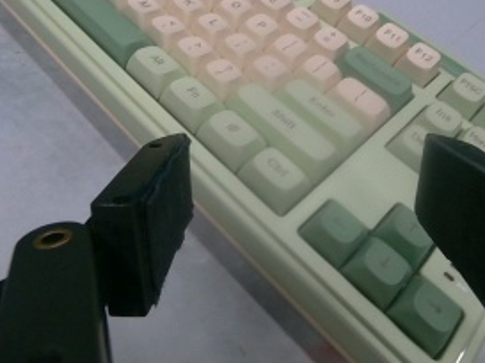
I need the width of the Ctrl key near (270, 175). 0.9 inches
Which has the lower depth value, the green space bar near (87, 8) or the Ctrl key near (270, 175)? the Ctrl key
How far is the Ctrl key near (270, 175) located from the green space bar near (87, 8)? 4.6 inches
